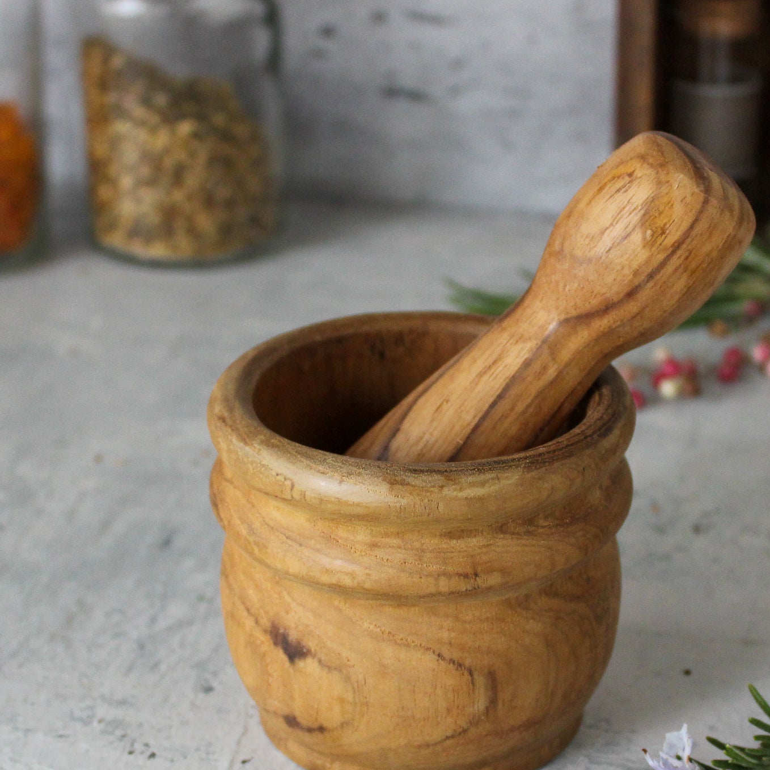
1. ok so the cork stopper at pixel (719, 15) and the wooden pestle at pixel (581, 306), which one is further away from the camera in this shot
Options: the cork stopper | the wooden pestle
the cork stopper
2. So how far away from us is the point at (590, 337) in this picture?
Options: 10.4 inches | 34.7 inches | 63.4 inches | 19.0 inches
19.0 inches
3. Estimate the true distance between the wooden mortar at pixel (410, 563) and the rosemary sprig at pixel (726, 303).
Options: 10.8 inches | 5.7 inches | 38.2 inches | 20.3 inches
10.8 inches
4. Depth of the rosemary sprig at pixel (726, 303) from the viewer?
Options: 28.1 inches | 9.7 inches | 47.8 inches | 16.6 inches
28.1 inches
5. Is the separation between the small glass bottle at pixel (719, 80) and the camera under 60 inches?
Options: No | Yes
Yes
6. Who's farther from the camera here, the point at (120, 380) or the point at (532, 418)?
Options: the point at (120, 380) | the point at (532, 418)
the point at (120, 380)
